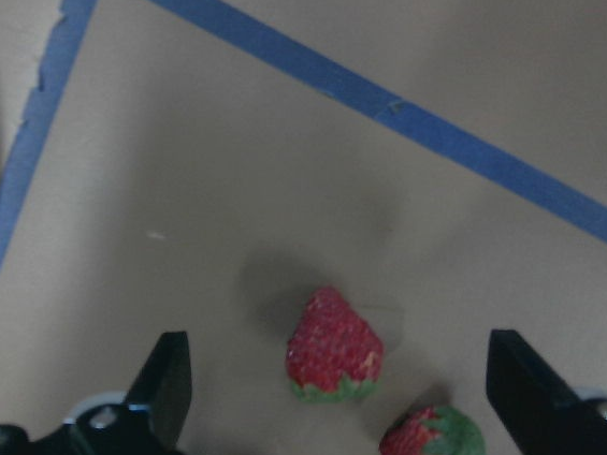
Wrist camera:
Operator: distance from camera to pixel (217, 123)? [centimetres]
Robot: Pixel (217, 123) sits about 16.0 cm away.
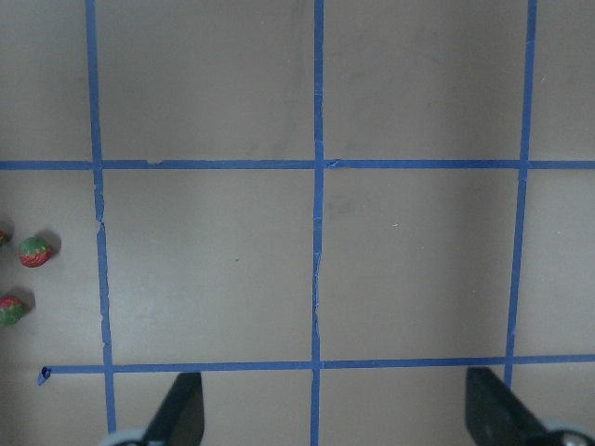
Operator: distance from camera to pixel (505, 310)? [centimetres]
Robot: Pixel (505, 310) sits about 52.3 cm away.
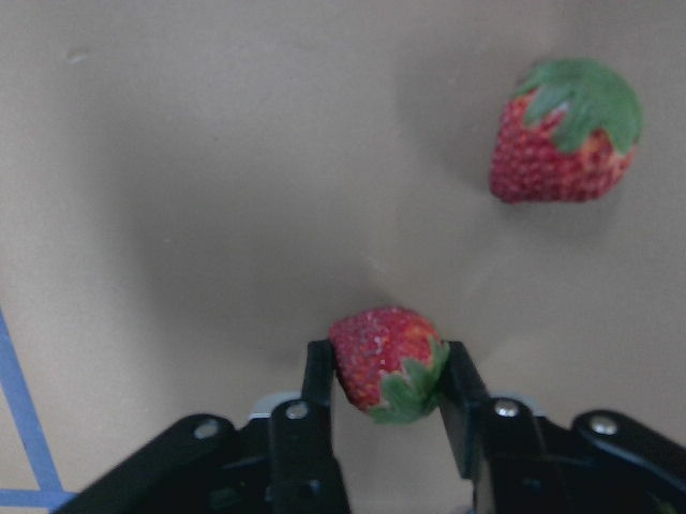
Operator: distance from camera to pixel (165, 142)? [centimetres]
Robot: Pixel (165, 142) sits about 13.9 cm away.
